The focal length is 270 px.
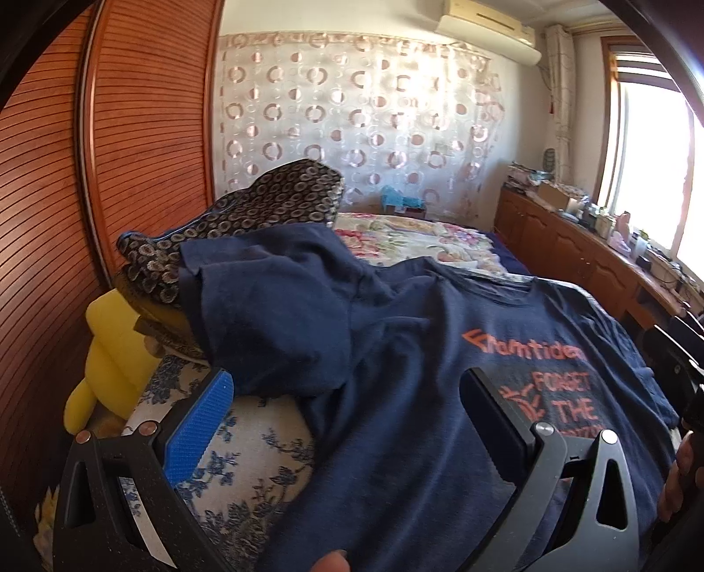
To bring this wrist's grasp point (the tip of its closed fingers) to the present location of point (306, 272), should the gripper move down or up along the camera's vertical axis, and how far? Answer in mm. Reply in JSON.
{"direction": "up", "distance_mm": 56}

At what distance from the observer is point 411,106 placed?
1602 mm

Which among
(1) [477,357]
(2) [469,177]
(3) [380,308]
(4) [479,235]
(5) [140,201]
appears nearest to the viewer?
(1) [477,357]

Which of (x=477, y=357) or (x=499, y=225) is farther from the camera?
(x=499, y=225)

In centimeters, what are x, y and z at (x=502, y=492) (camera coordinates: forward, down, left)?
(13.5, 14.1, -11.3)

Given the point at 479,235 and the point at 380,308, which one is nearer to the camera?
the point at 380,308

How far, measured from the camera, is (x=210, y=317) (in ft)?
0.573

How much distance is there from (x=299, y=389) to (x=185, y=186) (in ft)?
3.435

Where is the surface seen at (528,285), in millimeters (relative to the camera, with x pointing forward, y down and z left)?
(390, -21, -311)

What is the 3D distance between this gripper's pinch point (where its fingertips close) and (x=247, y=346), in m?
0.086

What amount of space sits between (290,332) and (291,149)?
2.009m

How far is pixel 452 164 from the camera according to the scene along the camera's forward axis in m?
1.827

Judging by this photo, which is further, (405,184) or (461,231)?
(405,184)

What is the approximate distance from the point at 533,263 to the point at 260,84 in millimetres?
2375

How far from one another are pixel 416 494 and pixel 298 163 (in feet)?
1.352

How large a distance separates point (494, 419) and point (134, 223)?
909mm

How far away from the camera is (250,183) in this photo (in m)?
1.942

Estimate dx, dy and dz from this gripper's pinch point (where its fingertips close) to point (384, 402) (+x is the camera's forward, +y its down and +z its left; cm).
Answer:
(6.3, 4.4, -2.9)

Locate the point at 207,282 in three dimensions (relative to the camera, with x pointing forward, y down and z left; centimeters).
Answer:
(17.8, -1.1, 10.0)

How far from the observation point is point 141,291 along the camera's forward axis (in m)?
0.191

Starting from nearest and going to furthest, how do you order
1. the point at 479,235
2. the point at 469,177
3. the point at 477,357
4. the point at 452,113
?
the point at 477,357 < the point at 479,235 < the point at 452,113 < the point at 469,177

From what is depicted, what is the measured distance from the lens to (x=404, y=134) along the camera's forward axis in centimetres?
173.0

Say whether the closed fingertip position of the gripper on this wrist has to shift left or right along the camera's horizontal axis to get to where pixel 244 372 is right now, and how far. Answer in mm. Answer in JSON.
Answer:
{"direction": "left", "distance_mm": 73}

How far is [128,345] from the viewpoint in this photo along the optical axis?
279mm

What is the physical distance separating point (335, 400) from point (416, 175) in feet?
6.764

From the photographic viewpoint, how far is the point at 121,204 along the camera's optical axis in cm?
53.7

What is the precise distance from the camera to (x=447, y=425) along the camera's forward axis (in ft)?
0.580
